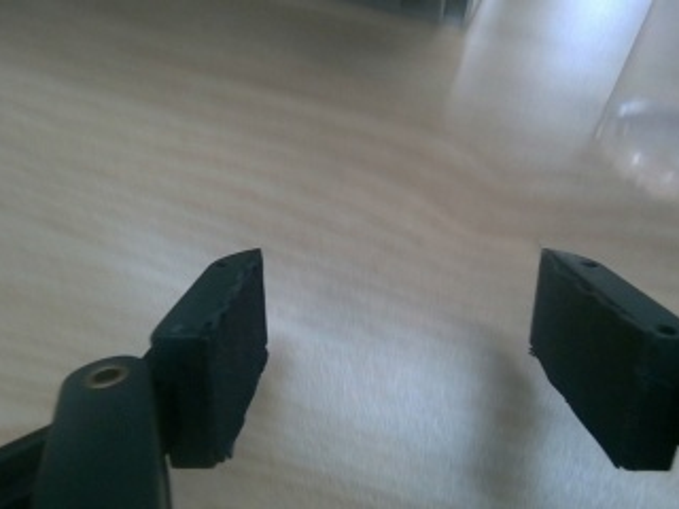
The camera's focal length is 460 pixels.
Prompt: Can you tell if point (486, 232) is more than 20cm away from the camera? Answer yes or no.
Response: No.

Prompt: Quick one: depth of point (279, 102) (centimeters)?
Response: 16.6cm.

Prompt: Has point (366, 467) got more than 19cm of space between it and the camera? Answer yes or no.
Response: No.

